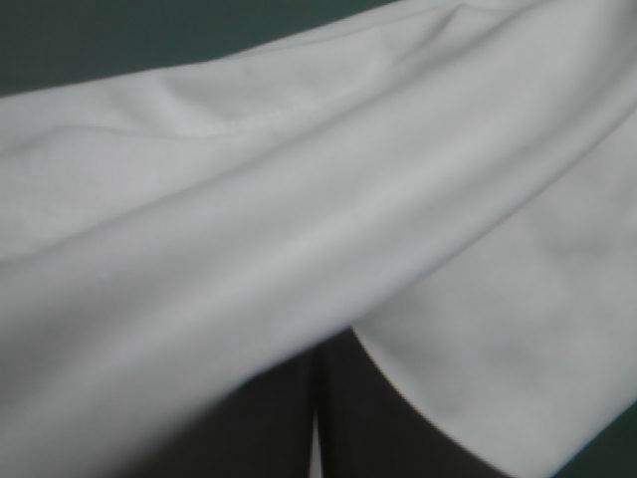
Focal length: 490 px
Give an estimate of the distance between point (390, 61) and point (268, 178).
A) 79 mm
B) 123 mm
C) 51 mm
C
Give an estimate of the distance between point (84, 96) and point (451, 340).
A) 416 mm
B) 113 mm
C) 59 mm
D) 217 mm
B
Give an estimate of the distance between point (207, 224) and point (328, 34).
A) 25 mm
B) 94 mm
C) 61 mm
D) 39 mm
C
